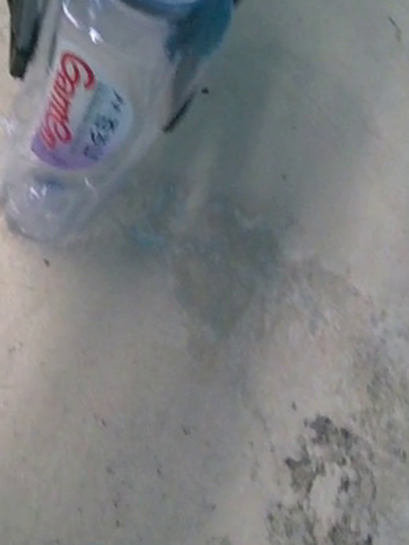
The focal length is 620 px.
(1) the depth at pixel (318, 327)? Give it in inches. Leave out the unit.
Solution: 13.9
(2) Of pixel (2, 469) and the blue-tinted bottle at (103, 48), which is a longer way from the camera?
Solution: pixel (2, 469)
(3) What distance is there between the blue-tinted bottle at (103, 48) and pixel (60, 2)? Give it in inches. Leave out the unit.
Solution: 0.6
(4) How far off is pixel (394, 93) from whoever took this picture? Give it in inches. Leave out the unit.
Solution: 18.3
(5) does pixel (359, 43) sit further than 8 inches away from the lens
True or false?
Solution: True
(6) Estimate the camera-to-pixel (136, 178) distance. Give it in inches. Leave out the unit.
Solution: 13.0
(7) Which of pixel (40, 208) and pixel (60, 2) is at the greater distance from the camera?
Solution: pixel (40, 208)
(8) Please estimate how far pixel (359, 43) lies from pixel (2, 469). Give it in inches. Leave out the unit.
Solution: 15.2
